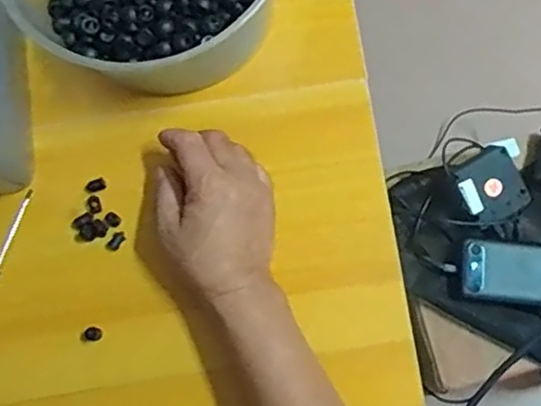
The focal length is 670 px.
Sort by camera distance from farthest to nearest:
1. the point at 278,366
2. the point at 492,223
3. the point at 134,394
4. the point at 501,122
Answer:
the point at 501,122, the point at 492,223, the point at 134,394, the point at 278,366

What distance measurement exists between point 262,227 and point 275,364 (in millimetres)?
103

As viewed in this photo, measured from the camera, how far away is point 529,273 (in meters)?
0.764

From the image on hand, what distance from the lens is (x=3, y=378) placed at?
537mm

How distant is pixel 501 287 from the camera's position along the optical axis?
2.479 ft

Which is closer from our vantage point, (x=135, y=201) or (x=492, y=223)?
(x=135, y=201)

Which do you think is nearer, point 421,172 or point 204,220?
point 204,220

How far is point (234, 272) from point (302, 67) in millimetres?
235

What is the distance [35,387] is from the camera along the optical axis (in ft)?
1.752

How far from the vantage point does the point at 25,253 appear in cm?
56.5

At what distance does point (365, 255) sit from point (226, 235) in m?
0.118

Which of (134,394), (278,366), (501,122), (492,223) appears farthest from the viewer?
(501,122)

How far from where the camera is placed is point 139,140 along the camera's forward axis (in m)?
0.585

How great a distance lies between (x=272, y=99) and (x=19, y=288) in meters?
0.252

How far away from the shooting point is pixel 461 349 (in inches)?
30.98

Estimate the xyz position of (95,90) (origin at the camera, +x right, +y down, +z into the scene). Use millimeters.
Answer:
(-153, -99, 604)

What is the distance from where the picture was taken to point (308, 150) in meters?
0.555

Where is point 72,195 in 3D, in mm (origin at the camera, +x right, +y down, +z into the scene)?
(-161, -7, 571)

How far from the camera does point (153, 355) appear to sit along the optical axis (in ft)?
1.752

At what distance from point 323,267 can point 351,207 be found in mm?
54

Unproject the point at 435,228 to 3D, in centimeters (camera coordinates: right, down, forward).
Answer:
(20.3, 3.1, 80.2)

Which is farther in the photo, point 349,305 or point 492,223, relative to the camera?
point 492,223

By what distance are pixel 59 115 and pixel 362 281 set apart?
300mm
